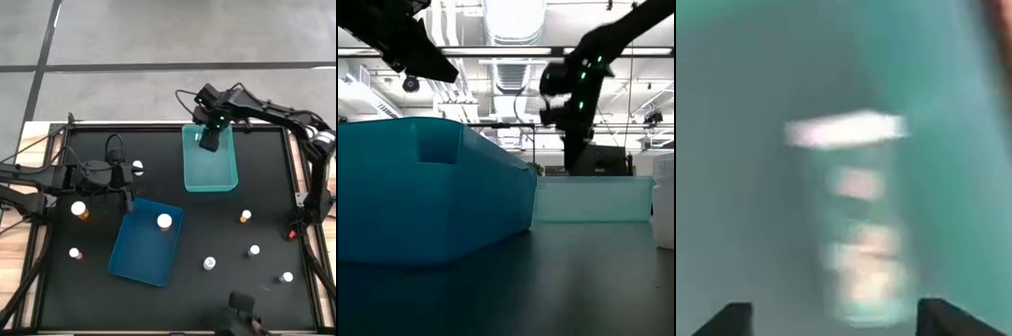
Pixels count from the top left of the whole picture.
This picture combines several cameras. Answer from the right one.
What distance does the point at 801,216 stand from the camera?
0.670ft

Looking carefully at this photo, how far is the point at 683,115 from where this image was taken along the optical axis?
0.645 feet

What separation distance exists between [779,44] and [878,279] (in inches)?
3.15

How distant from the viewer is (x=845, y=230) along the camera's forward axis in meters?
0.205

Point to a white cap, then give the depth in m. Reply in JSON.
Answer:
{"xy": [847, 129], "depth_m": 0.205}

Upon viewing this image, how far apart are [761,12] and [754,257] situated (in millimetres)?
76

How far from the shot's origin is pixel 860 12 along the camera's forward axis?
20.7 cm

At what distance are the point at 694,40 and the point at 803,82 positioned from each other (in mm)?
36

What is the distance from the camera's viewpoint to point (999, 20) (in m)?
0.221

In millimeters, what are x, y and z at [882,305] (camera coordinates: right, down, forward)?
(12, 44, 206)

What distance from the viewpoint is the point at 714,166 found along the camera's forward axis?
0.651 feet

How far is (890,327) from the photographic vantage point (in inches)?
8.27

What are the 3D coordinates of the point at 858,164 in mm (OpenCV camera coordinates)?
(4, -1, 205)

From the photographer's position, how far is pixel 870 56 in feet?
0.678
